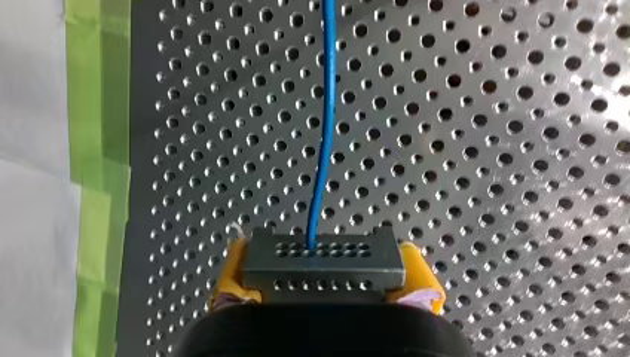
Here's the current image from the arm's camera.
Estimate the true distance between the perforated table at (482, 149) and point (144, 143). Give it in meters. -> 0.231m
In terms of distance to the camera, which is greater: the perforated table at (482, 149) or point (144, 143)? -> Point (144, 143)
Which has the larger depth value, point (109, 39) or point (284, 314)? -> Point (109, 39)
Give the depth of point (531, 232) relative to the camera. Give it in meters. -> 0.279m
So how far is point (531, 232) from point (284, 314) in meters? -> 0.241m
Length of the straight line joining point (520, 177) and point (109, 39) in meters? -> 0.286m
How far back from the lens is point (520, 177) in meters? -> 0.274m
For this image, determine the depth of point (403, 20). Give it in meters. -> 0.263m
